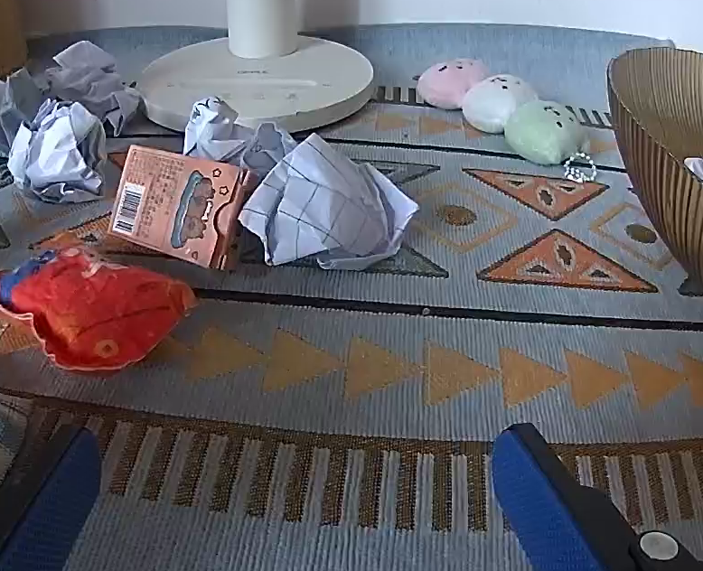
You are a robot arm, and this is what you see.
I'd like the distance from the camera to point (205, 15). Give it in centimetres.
40.8 centimetres.
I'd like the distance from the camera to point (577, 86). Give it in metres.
Approximately 0.382 metres.
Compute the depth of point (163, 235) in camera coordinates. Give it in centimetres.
Point (163, 235) sits about 20.5 centimetres away.
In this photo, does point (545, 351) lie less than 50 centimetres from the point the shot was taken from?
yes
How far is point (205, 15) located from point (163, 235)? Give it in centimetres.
About 29.1 centimetres, straight-line.
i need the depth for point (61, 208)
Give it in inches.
I'd estimate 9.7 inches.
